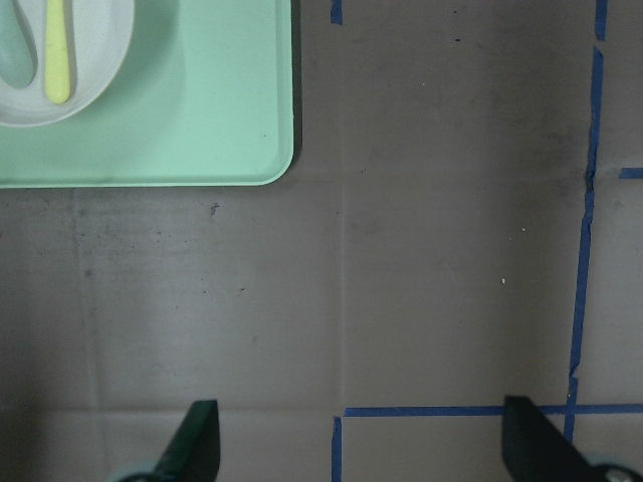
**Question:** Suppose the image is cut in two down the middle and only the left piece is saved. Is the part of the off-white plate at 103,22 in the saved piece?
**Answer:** yes

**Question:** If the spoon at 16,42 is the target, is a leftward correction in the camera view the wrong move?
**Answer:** no

